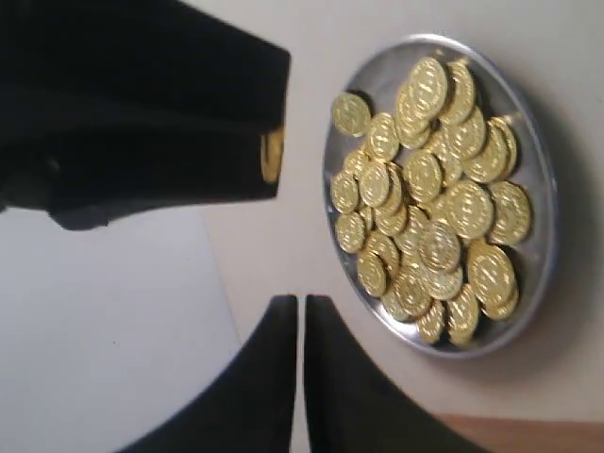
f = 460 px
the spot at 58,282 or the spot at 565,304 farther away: The spot at 58,282
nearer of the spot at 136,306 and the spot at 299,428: The spot at 299,428
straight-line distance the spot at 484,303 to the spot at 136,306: 49.5 cm
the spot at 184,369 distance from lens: 61.9 cm
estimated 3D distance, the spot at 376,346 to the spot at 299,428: 21.6 cm
